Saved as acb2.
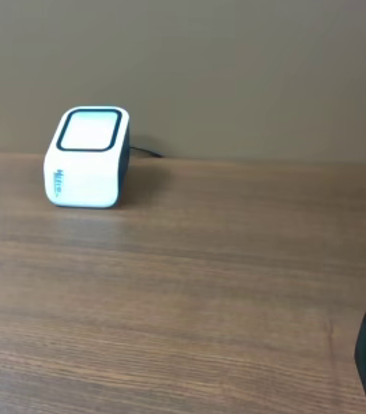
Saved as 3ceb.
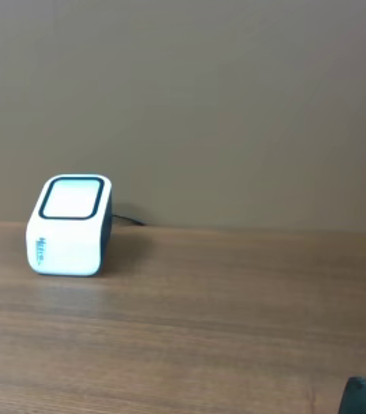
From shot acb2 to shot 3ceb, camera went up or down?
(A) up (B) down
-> (A) up
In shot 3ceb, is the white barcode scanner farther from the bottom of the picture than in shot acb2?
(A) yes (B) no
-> (B) no
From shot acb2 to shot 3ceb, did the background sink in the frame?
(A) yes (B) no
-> (A) yes
